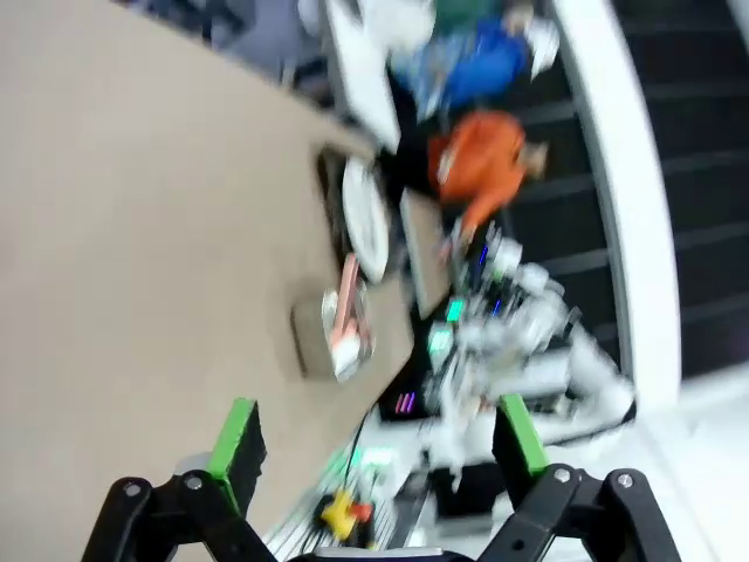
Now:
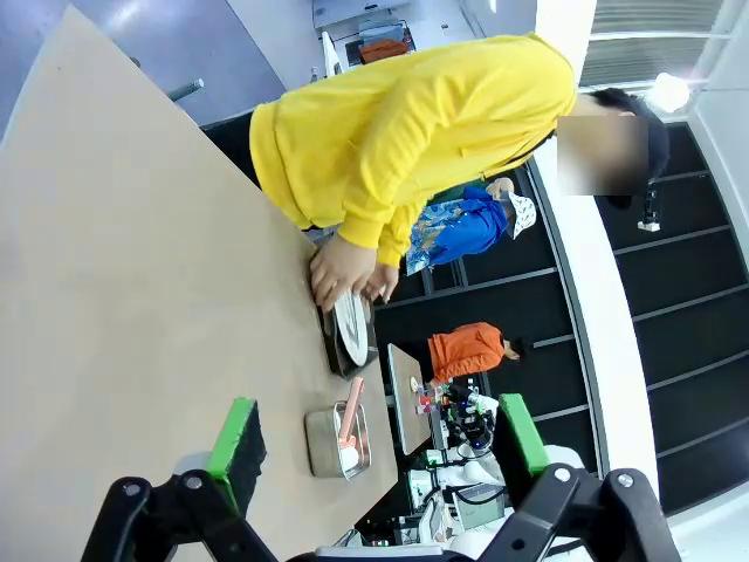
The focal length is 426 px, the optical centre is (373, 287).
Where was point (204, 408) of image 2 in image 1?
[152, 341]
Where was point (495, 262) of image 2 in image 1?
[512, 107]
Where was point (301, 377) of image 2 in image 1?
[285, 265]
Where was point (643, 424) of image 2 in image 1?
[665, 283]
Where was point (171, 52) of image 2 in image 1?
out of view
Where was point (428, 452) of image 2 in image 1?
[449, 306]
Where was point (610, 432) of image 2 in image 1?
[632, 288]
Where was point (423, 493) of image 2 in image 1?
[442, 355]
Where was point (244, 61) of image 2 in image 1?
out of view
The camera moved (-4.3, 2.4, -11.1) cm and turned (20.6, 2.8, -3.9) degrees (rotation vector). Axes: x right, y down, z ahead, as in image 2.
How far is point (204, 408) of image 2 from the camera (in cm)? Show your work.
Same point in image 1: (152, 341)
Lens distortion: too large to triangulate
Depth by eye ≈ 40.5 cm
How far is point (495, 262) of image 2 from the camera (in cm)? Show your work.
Same point in image 1: (512, 107)
Lens distortion: too large to triangulate
Depth by eye ≈ 392.5 cm
